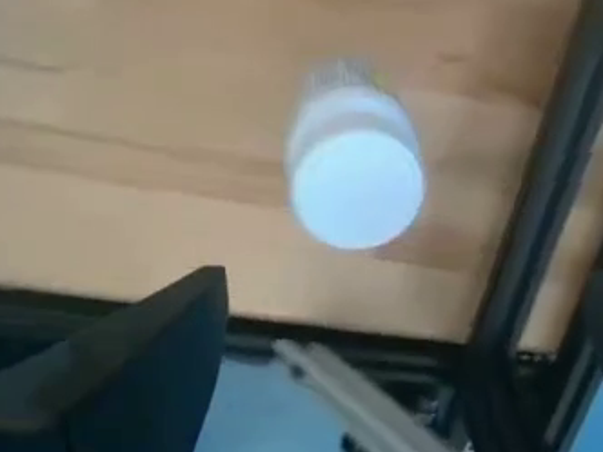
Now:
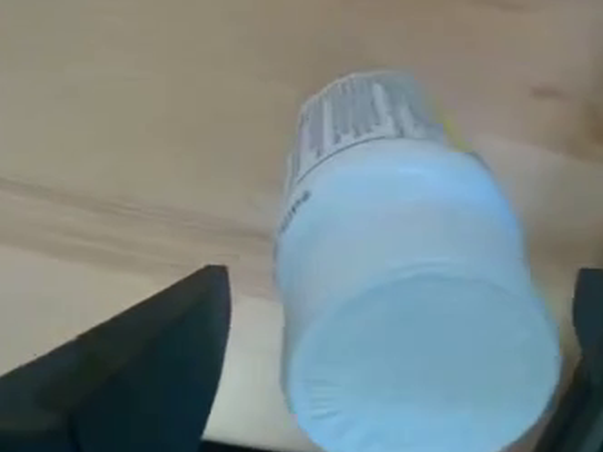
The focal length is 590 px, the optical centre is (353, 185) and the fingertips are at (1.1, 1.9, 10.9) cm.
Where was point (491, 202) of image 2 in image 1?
[399, 119]
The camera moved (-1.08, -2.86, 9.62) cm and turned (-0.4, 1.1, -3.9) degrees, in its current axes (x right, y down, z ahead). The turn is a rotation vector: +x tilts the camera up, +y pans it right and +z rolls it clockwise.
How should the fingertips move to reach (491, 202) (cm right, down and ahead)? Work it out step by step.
In image 1: (399, 119)
Lens distortion: small
Without the rotation = (399, 119) rotated by (0.4, -1.1, 3.9) degrees = (392, 118)
Parallax in x = 392 - 491 = -99 px
Pixels from centre = 392 - 353 = 39 px
Depth = (focal length × move right - pixels from centre × move ahead) / parallax = (590 × (-1.08) - 39 × 9.62) / (-99) = (-637.2 - 375.18) / (-99) = -1012.38 / (-99) = 10.2 cm
Right of the camera = (x - centre x) × depth / focal length = (491 - 353) × 10.2 / 590 = 2.4 cm
Down from the camera = (y - centre y) × depth / focal length = (202 - 185) × 10.2 / 590 = 0.3 cm
From the fingertips = (right, down, depth) - fingertips = (2.4, 0.3, 10.2) - (1.1, 1.9, 10.9) = (1.3, -1.6, -0.7) cm
Is that point where the fingertips would close? maybe
